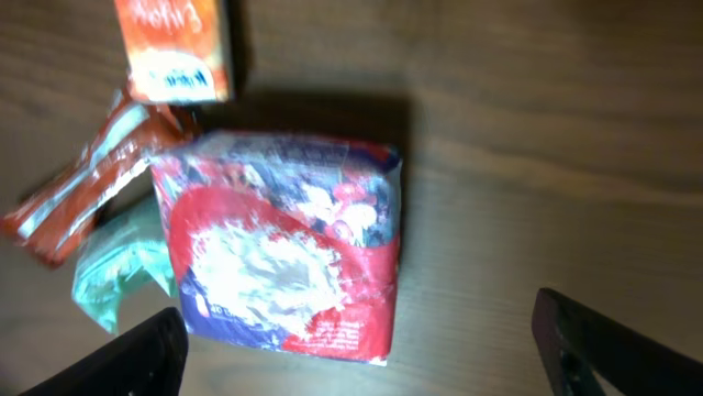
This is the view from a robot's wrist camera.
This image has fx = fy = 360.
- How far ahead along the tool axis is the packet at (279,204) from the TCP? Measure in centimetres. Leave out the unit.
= 8.3
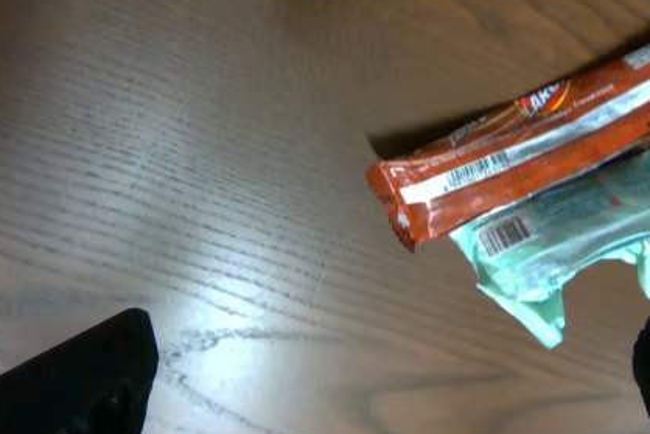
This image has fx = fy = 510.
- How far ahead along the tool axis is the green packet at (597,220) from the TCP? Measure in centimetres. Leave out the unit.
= 13.6
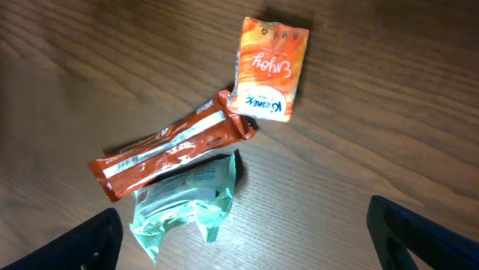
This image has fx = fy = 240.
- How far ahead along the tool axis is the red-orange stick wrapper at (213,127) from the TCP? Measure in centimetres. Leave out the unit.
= 12.8
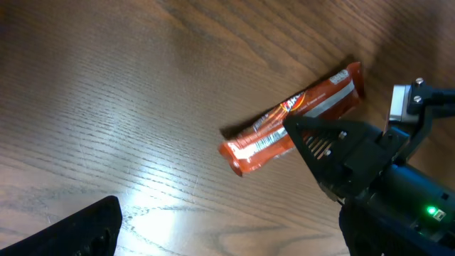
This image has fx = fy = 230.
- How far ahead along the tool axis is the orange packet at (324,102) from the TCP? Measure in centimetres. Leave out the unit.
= 16.5
